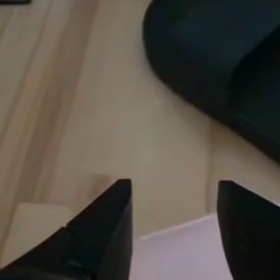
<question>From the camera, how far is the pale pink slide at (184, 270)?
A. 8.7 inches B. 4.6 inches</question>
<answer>A</answer>
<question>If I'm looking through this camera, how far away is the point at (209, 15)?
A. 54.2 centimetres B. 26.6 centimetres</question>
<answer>B</answer>
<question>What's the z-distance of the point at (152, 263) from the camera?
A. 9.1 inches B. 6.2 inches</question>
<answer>A</answer>
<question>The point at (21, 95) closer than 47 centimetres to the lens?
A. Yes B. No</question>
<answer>A</answer>
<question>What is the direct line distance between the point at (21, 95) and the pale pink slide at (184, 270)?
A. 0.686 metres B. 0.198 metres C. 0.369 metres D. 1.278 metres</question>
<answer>B</answer>
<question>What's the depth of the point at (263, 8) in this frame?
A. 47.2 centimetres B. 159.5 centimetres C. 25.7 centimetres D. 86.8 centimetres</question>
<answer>C</answer>
